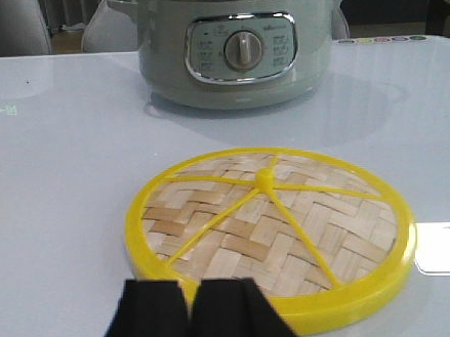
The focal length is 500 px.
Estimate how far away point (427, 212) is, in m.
0.411
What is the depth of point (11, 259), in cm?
39.3
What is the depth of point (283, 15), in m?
0.528
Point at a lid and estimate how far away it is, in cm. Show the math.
Pixel: (302, 222)
Opposite edges: (139, 194), (408, 271)
Size in pixels = sqrt((408 - 139)^2 + (271 - 194)^2) = 280 px
Physical size ≈ 21.1 cm
Distance = focal length * physical size / size in pixels = 500 * 21.1 / 280 = 37.7 cm
